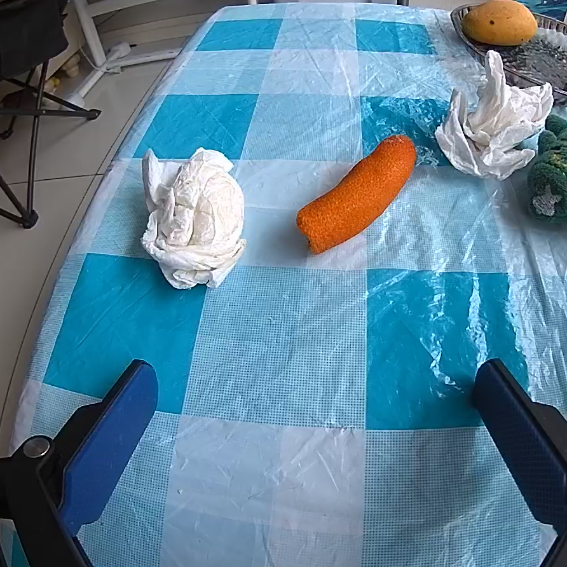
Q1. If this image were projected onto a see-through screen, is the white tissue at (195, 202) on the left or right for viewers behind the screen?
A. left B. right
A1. B. right

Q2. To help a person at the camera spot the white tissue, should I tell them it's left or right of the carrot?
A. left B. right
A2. A. left

